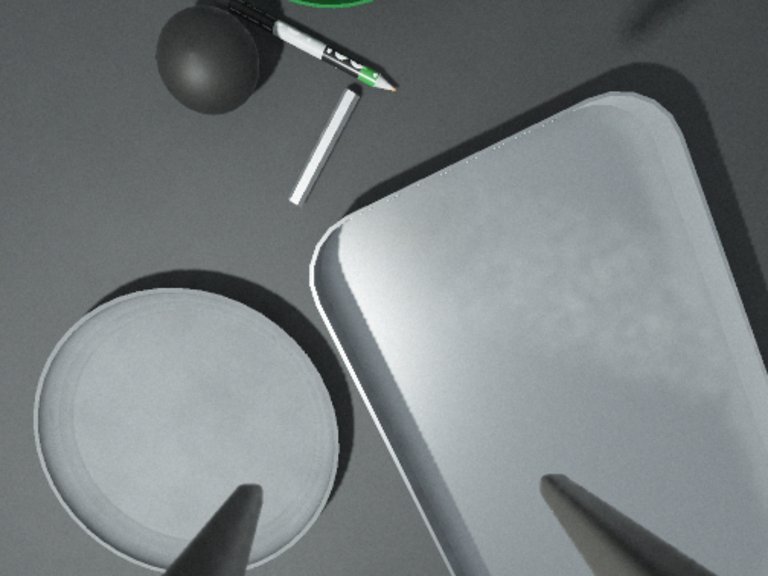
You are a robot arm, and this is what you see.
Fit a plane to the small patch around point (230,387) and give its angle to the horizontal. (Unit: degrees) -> 0 degrees
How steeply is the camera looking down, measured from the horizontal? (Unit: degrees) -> 81 degrees
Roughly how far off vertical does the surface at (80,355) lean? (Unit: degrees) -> 56 degrees
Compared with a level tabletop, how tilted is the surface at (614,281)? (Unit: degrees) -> 0 degrees
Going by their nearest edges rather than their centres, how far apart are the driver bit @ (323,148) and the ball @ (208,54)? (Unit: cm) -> 4.5 centimeters
